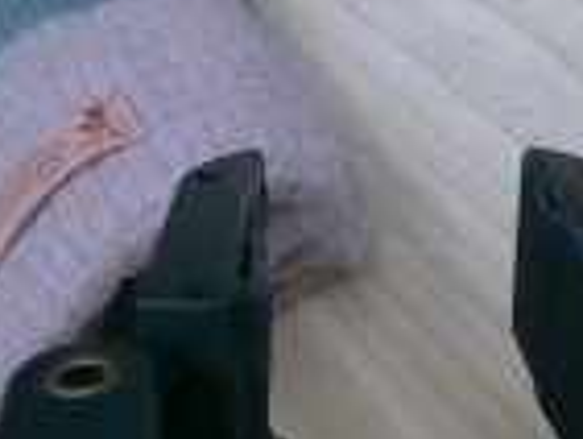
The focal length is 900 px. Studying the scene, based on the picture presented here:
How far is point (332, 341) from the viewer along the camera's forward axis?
16.1 cm

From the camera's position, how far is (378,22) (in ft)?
0.59

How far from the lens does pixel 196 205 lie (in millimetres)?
89

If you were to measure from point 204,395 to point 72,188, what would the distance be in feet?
0.29

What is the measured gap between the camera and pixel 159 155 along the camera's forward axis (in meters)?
0.15

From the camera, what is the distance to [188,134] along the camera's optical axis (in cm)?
15.2

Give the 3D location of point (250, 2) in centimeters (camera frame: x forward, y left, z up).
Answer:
(18.7, 0.9, 4.6)

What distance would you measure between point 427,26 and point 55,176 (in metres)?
0.08

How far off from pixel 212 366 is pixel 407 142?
10.7cm

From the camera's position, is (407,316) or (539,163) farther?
(407,316)

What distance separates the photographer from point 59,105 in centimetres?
16.3

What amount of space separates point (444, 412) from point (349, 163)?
1.93 inches

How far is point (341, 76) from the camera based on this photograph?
7.02 inches

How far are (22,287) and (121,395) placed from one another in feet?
0.29

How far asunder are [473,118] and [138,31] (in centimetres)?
6.6

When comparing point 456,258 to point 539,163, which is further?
point 456,258

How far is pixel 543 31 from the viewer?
0.578ft

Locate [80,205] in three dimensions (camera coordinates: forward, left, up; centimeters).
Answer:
(15.2, 3.5, 0.3)

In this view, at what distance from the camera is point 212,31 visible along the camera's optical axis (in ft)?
0.54

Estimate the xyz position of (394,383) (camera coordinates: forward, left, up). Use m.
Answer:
(0.158, -0.018, -0.028)
